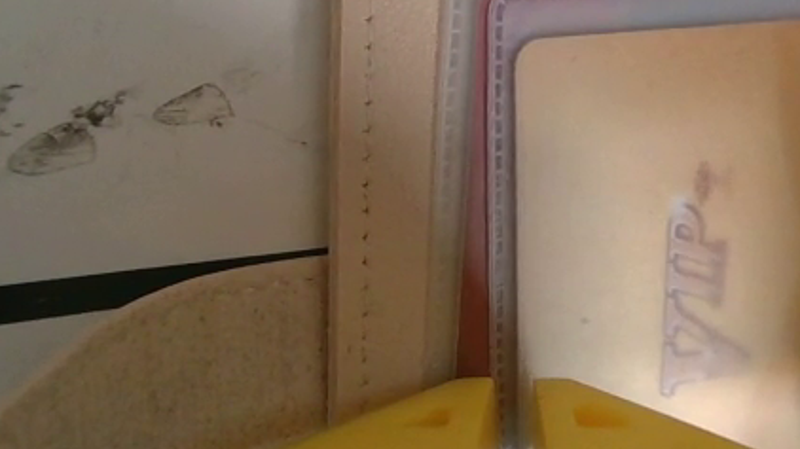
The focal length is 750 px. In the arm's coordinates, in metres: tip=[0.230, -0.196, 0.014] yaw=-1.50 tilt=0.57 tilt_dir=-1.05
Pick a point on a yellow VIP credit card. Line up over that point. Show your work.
Yellow VIP credit card: pixel (685, 158)
Going straight down, the gripper lands at: (512, 410)
Error right in the picture ~ 0.025 m
Error up in the picture ~ 0.029 m
Picture right, in the arm's axes = (cos(yaw), sin(yaw)) = (cos(-1.50), sin(-1.50)) = (0.071, -0.997)
Picture up, in the arm's axes = (-sin(yaw), cos(yaw)) = (0.997, 0.071)
Move = error right * picture right + error up * picture up = 0.025 * (0.071, -0.997) + 0.029 * (0.997, 0.071) = (0.031, -0.023) m
Target = tip + move = (0.230, -0.196) + (0.031, -0.023) = (0.261, -0.219) m
Distance to move = sqrt(0.031**2 + (-0.023)**2) = 0.039 m
Lined up to begin with (within 0.02 m)? 0.039 >= 0.02, so no
